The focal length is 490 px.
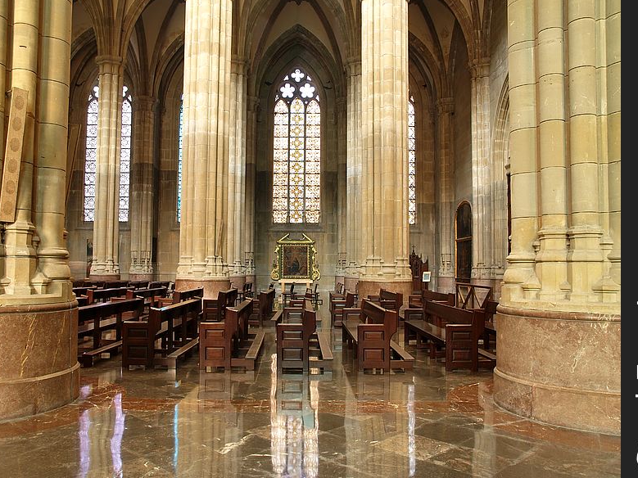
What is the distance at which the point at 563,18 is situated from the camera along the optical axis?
5468 mm

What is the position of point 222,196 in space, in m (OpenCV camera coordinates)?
(-3.14, -1.37, 16.01)

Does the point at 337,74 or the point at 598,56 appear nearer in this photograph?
the point at 598,56

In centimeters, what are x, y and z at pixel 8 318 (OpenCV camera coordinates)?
(-309, 79, 492)

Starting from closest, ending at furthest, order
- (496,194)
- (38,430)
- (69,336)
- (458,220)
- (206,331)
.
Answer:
(38,430) → (69,336) → (206,331) → (496,194) → (458,220)

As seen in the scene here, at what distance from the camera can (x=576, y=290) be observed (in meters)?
5.04

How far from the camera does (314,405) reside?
5.41 m

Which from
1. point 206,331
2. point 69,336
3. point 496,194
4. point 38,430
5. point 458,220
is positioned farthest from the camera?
point 458,220

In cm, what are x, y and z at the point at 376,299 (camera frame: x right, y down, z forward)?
(159, 169, 1366)

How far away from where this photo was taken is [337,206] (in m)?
30.6

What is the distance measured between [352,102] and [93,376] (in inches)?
782

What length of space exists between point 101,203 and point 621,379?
2198 cm

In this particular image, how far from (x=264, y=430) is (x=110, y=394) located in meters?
2.31

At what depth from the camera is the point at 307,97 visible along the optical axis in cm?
3169

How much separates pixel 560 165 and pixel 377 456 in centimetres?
363

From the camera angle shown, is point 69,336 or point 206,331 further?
point 206,331

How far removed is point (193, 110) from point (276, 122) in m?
16.5

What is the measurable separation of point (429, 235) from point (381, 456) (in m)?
27.8

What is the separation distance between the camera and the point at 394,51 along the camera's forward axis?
15322mm

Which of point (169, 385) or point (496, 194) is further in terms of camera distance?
point (496, 194)

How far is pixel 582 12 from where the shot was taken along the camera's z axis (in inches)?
207

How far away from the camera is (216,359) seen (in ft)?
24.0

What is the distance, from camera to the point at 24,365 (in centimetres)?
496
